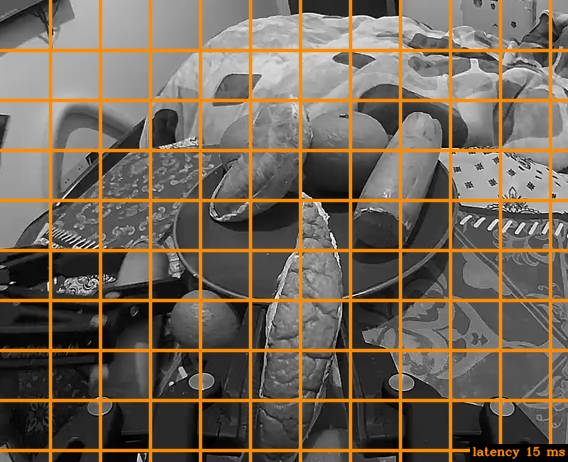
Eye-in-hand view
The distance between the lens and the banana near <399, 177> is 17.9 centimetres.
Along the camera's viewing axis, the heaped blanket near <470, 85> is 43.6 centimetres out.
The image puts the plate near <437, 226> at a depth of 18.2 centimetres.
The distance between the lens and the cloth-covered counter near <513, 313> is 14.6 centimetres.
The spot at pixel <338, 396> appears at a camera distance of 14.0 centimetres.
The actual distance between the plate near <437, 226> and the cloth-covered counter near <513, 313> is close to 6.8 centimetres.
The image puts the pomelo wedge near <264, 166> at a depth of 21.2 centimetres.
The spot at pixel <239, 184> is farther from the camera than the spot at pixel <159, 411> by 15.9 centimetres.
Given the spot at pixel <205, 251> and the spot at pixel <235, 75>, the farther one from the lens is the spot at pixel <235, 75>.
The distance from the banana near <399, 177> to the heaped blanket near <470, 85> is 39.8 centimetres.
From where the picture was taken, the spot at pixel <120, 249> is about 22.3 centimetres away.
